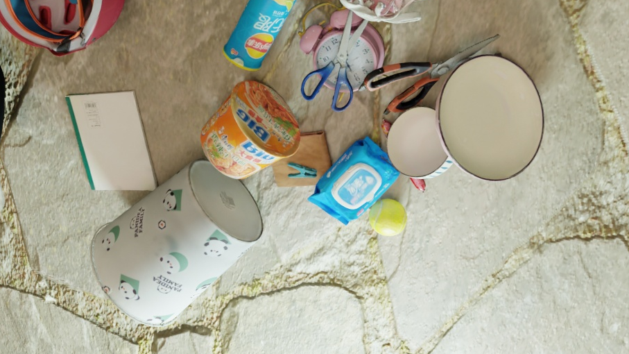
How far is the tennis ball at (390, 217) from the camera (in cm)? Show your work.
Endpoints: (368, 217), (407, 217)
Actual size ≈ 6.8 cm
Apparent size = 407 − 368 = 39 px
Focal length ≈ 640 px
Distance from the camera = focal length × actual size ÷ apparent size = 640 × 6.8 ÷ 39 = 111.6 cm
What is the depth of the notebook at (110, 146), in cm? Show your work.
Endpoints: (99, 93), (124, 190)
Actual size ≈ 19.7 cm
Apparent size = √((124 − 99)² + (190 − 93)²) = 100 px
Distance from the camera = focal length × actual size ÷ apparent size = 640 × 19.7 ÷ 100 = 126.1 cm
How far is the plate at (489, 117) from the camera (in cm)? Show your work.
Endpoints: (489, 54), (489, 181)
Actual size ≈ 19.2 cm
Apparent size = 181 − 54 = 127 px
Distance from the camera = focal length × actual size ÷ apparent size = 640 × 19.2 ÷ 127 = 96.8 cm
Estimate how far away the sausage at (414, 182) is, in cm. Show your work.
Endpoints: (382, 120), (423, 191)
Actual size ≈ 14.1 cm
Apparent size = √((423 − 382)² + (191 − 120)²) = 82 px
Distance from the camera = focal length × actual size ÷ apparent size = 640 × 14.1 ÷ 82 = 110.0 cm
